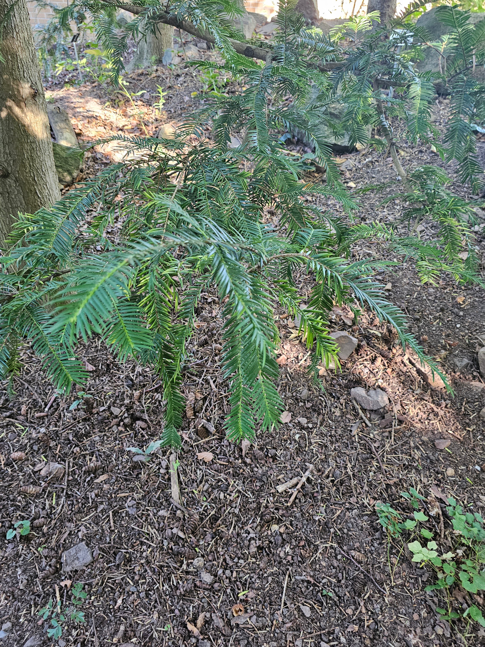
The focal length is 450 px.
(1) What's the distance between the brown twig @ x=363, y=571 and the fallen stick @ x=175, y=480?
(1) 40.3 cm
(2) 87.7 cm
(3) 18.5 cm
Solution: (1) 40.3 cm
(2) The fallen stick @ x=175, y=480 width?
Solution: 1.6 cm
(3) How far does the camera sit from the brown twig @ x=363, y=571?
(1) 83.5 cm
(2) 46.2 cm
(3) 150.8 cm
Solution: (1) 83.5 cm
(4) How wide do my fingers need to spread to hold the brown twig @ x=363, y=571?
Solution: 0.4 cm
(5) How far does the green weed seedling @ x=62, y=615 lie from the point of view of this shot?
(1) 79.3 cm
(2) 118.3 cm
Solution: (1) 79.3 cm
